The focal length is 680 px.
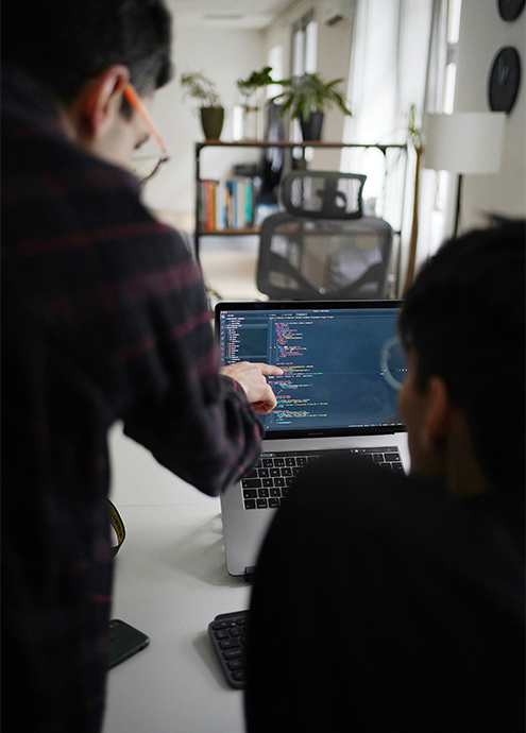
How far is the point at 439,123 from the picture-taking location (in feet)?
9.95

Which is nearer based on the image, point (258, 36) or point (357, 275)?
point (357, 275)

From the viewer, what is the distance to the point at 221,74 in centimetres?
976

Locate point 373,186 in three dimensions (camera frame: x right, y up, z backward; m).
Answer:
(0.86, 1.40, -5.33)

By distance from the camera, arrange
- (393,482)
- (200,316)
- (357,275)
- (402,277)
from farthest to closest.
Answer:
(402,277) → (357,275) → (200,316) → (393,482)

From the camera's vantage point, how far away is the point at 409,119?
4.20m

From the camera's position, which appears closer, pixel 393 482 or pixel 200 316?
pixel 393 482

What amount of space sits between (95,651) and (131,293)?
34 cm

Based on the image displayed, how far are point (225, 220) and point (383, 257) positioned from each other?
2.09m

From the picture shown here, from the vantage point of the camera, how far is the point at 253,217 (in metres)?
5.00

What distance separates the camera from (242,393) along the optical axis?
83 cm

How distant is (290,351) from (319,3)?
20.5ft

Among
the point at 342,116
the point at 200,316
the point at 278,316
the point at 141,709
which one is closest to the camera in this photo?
the point at 200,316

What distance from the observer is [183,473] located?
71cm

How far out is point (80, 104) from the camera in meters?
0.59

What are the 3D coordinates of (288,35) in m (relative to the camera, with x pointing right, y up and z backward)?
(0.30, 3.91, -8.08)

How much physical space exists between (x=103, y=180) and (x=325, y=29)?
6593 mm

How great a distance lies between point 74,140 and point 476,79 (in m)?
3.58

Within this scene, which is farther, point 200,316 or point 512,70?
point 512,70

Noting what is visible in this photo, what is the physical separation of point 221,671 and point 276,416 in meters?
0.47

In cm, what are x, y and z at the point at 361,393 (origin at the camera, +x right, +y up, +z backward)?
(18, -5, -123)

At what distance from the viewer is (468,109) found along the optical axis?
12.5 ft

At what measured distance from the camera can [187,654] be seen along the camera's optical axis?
2.88ft
